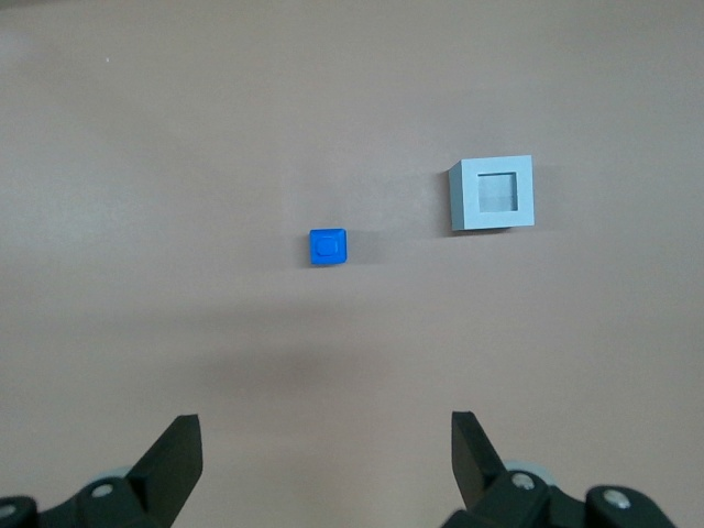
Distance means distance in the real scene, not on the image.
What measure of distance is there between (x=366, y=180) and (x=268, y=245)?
0.572 feet

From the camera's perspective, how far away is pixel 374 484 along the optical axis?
0.650m

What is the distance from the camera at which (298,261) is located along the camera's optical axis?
2.079ft

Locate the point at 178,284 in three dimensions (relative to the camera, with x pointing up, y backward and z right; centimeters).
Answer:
(-3.0, -63.8, -26.9)

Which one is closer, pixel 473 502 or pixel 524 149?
pixel 473 502

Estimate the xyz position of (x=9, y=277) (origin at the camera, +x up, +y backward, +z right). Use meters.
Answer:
(-0.020, -0.640, -0.530)

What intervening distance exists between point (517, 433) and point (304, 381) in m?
0.335

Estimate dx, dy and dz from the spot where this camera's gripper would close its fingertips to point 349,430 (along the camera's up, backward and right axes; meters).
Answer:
(-0.200, -0.491, -0.002)

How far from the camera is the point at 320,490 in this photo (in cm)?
65.1

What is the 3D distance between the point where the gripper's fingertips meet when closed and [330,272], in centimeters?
48.2

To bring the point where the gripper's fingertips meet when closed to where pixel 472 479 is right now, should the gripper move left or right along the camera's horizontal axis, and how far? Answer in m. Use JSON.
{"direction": "right", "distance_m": 0.041}

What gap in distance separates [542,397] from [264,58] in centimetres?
65.5

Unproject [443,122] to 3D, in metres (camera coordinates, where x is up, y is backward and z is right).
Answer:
(0.209, -0.621, 0.127)

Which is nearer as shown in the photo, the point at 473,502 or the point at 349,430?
the point at 473,502

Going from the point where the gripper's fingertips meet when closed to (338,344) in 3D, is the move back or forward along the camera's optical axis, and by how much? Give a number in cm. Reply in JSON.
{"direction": "forward", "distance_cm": 48.4}

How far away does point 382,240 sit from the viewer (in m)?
0.630

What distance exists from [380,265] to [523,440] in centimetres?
34.6

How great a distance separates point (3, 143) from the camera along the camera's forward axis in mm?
630

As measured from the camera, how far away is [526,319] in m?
0.633

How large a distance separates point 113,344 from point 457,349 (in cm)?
52.2

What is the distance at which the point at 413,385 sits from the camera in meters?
0.641

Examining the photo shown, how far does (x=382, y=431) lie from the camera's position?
0.645 metres

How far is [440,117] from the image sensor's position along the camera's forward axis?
2.035 feet

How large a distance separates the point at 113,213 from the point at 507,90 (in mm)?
613
